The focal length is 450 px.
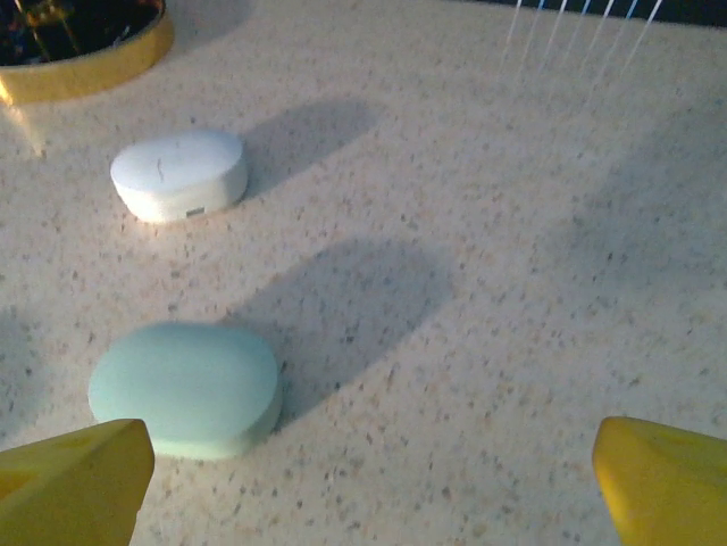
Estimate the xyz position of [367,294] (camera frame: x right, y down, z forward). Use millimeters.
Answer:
(1, 7, 191)

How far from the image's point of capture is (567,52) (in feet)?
1.099

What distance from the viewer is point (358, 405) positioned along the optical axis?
0.161m

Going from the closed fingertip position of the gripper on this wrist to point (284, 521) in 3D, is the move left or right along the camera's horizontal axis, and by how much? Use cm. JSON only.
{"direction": "left", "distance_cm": 2.6}

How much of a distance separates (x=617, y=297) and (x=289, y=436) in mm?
151

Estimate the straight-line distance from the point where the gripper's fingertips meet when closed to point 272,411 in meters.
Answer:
0.058

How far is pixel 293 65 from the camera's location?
0.307 m

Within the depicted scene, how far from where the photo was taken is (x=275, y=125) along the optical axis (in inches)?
10.35

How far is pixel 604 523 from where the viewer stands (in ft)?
0.461

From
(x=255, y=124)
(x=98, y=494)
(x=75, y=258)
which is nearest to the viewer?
(x=98, y=494)

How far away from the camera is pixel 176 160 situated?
19.9 cm

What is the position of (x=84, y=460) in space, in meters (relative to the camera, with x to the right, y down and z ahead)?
(-0.047, 0.030, 0.074)

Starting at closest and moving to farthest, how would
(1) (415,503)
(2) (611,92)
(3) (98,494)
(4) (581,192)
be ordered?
(3) (98,494), (1) (415,503), (4) (581,192), (2) (611,92)

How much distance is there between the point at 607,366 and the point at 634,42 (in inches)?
12.08

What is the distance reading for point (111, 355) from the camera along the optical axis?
0.143m

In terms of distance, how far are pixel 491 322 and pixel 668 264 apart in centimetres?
9.7

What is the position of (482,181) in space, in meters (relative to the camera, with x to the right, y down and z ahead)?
(0.063, -0.052, 0.240)

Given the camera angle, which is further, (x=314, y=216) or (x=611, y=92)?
(x=611, y=92)

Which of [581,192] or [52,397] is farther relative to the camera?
[581,192]

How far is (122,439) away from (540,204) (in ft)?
0.695

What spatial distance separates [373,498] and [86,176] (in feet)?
0.695

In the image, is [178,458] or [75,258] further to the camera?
[75,258]

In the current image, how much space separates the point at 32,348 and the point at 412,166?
0.634 feet

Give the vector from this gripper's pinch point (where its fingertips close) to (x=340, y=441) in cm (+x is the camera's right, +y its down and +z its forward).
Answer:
(-1.0, 2.2, 6.0)

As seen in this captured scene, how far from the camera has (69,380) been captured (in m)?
0.163

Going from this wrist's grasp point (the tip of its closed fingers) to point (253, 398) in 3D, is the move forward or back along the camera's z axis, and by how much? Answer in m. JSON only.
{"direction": "forward", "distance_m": 0.043}

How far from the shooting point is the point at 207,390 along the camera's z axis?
135 mm
